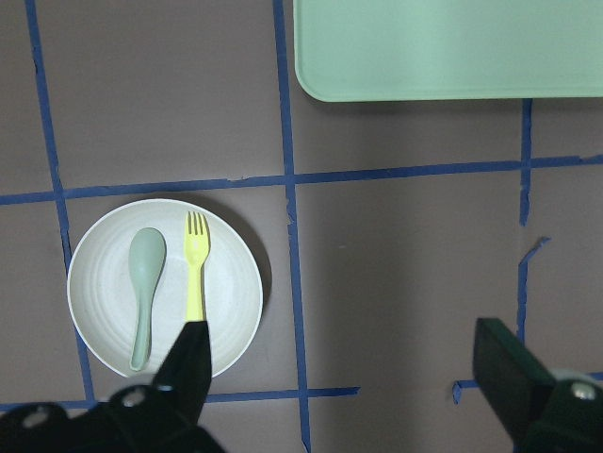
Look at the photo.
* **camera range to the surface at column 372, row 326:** 48 cm.
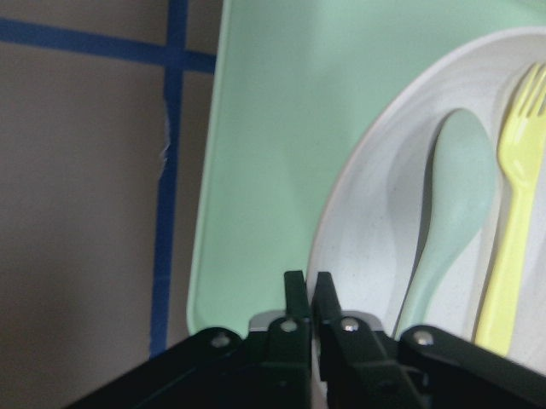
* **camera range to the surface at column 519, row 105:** 19 cm.
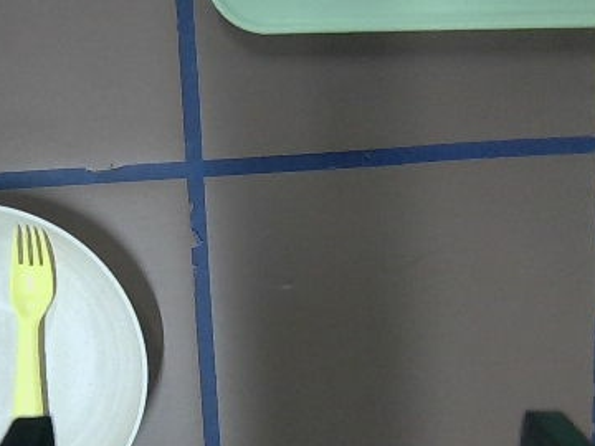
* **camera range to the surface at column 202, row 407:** 47 cm.
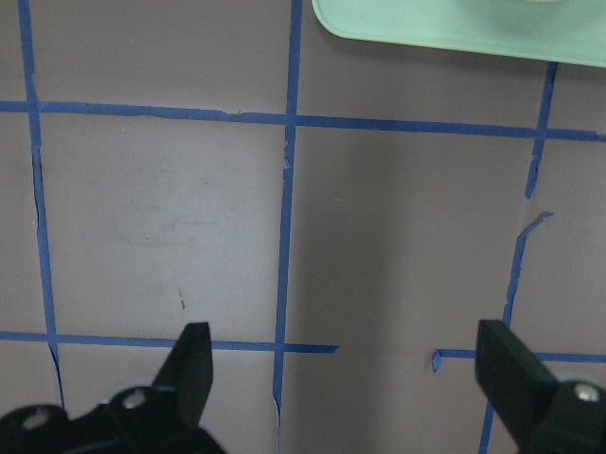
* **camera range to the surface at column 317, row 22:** 39 cm.
